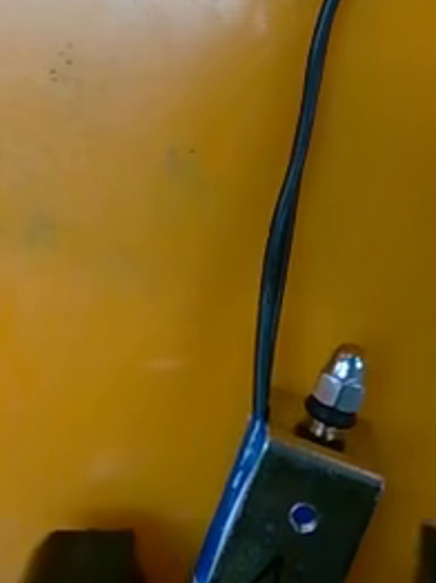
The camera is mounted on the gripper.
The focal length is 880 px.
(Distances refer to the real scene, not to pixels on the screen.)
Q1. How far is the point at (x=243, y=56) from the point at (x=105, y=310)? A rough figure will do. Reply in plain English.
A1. The direct distance between the point at (x=243, y=56) and the point at (x=105, y=310) works out to 3 cm.

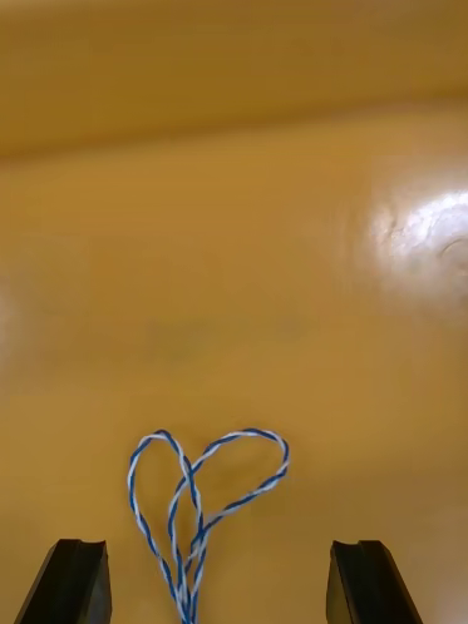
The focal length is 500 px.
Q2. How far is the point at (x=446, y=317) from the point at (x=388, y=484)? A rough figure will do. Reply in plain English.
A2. The direct distance between the point at (x=446, y=317) and the point at (x=388, y=484) works out to 6 cm.

